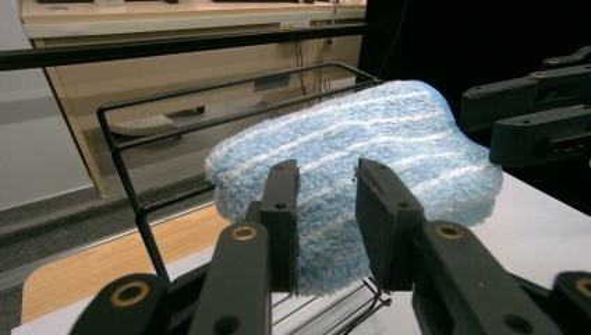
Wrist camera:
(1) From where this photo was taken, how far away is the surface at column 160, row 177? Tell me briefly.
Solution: The range from the camera to the surface at column 160, row 177 is 1.494 m.
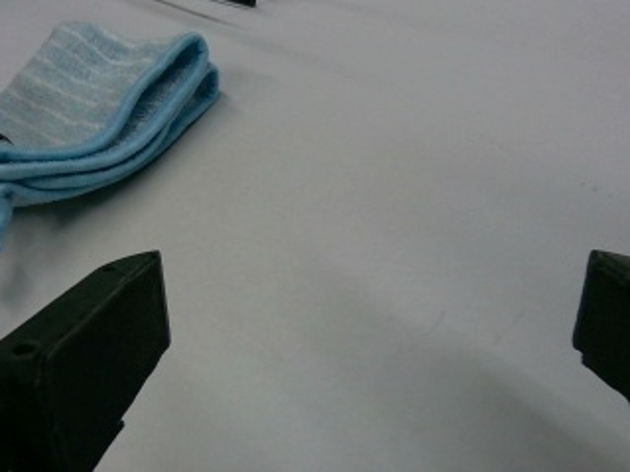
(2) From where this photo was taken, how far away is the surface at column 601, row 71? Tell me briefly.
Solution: The range from the camera to the surface at column 601, row 71 is 0.199 m.
